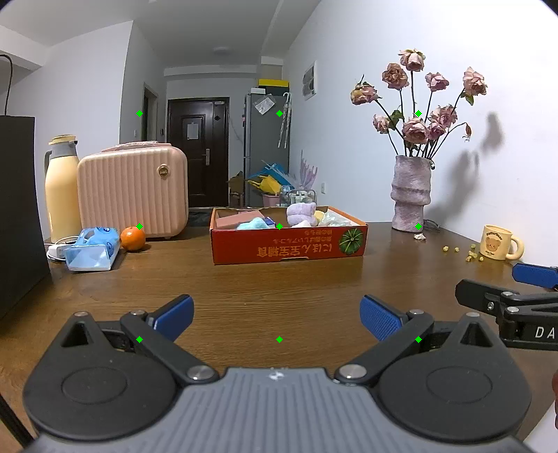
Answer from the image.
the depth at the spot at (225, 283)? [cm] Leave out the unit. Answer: 42.7
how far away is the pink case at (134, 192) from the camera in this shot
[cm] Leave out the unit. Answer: 58.0
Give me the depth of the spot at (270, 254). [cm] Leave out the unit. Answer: 51.7
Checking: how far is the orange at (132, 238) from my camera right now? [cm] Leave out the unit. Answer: 53.9
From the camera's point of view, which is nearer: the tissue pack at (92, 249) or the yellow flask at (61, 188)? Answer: tissue pack
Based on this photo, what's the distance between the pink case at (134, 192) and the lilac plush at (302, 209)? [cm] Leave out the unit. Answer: 41.8
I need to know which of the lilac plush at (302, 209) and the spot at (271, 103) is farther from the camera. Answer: spot at (271, 103)
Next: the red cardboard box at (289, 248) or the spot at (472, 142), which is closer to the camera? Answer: red cardboard box at (289, 248)
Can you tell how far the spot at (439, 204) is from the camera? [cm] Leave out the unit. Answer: 87.5
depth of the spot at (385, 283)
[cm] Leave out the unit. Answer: 43.3
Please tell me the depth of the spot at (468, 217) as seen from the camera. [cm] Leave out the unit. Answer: 72.6
